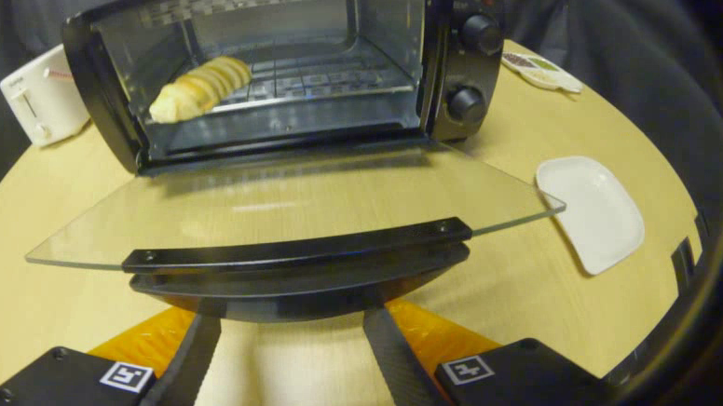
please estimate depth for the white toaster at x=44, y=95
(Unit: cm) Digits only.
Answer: 21.6
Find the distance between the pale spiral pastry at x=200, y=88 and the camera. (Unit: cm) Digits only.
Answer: 18.3
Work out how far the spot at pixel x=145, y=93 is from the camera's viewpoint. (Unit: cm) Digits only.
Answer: 19.4
